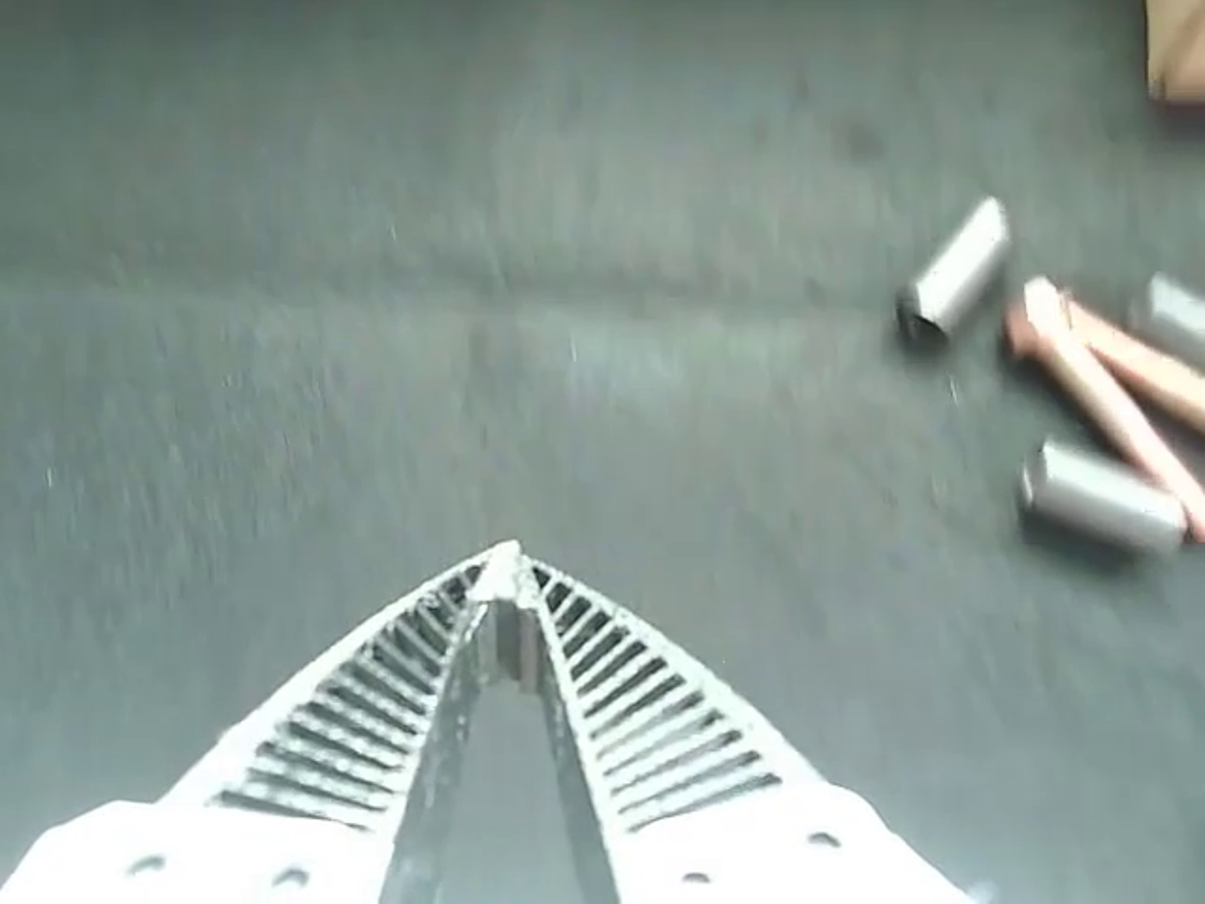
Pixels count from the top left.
width of the sleeve at (959,270) (mm)?
Answer: 18 mm
What's the real length of the sleeve at (959,270), longest dimension (mm)?
Answer: 45 mm
If I'm looking through this camera, how far away is the sleeve at (959,270) (mm)?
Answer: 240 mm
